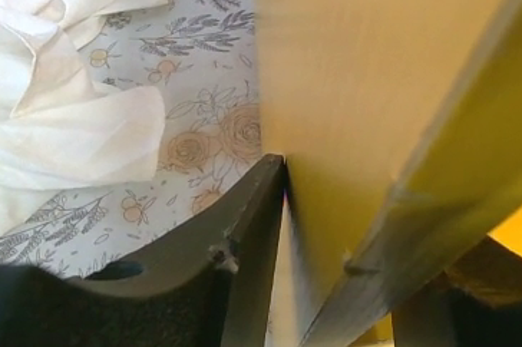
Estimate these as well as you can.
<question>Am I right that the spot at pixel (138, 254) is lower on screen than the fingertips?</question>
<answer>yes</answer>
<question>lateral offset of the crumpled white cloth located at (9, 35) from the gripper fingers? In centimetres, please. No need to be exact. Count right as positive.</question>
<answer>-18</answer>
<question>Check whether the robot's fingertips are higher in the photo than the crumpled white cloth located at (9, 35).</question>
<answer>no</answer>
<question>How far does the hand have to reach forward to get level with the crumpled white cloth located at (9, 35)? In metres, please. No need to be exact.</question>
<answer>0.14</answer>
